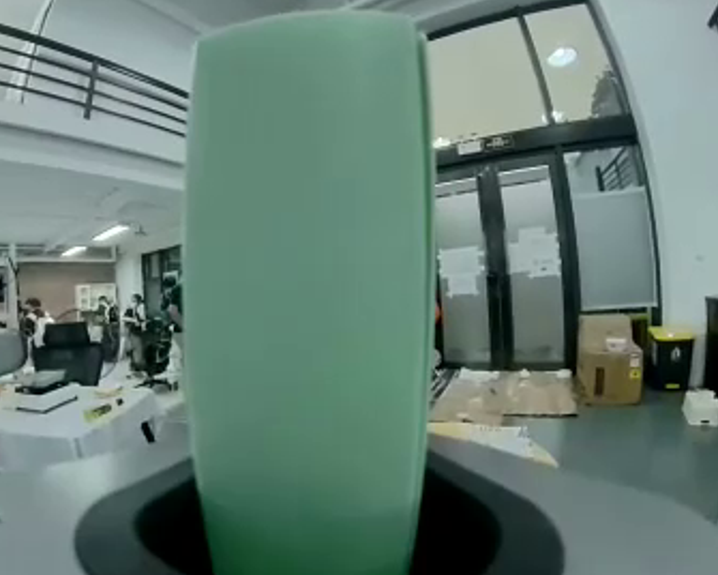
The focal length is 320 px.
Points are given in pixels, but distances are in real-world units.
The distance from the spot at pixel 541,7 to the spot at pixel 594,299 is 3.36 metres.
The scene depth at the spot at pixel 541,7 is 2.80 metres.
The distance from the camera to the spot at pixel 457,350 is 3.60 metres.
